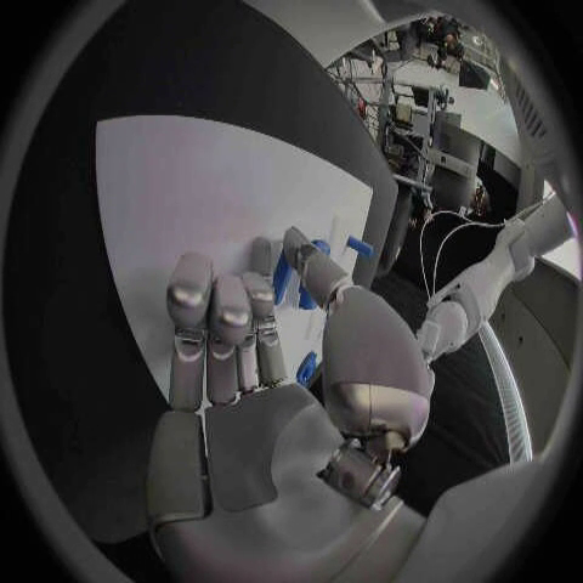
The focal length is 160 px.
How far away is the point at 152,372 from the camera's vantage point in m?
0.094

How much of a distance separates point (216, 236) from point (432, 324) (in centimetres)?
39.3

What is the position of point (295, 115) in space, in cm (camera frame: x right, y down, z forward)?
(0.7, -11.3, 10.3)

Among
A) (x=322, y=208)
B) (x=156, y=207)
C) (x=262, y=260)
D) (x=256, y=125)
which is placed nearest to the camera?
(x=156, y=207)

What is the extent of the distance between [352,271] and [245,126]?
331mm

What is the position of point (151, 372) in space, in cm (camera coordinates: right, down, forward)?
(-10.5, 5.1, 9.3)

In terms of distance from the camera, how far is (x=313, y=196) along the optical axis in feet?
0.511

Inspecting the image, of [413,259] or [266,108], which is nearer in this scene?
[266,108]

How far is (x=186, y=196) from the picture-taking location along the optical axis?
0.076 meters

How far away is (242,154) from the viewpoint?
8.9 cm

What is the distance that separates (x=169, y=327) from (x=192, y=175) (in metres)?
0.082

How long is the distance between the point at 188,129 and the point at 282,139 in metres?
0.070

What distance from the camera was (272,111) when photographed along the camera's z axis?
8.8cm

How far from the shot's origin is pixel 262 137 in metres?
0.093

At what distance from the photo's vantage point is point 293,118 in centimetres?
10.2

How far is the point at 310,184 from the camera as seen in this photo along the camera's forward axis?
145mm

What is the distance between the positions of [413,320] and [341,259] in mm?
2277

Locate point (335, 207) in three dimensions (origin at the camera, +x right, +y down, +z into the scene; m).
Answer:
(0.064, -0.087, 0.197)

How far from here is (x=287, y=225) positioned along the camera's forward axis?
14.5 centimetres

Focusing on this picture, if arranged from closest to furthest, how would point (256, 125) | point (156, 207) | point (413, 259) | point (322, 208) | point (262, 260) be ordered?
point (156, 207), point (256, 125), point (262, 260), point (322, 208), point (413, 259)

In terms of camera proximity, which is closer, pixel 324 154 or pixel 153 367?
pixel 153 367

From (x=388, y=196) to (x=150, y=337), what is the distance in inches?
22.46
